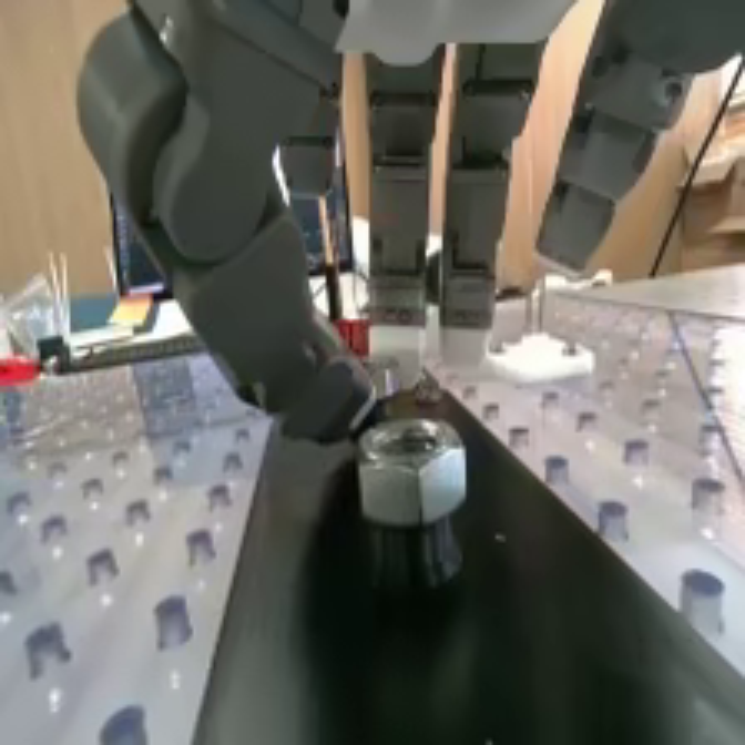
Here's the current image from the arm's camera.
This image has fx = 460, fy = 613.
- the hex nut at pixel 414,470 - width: 2 centimeters
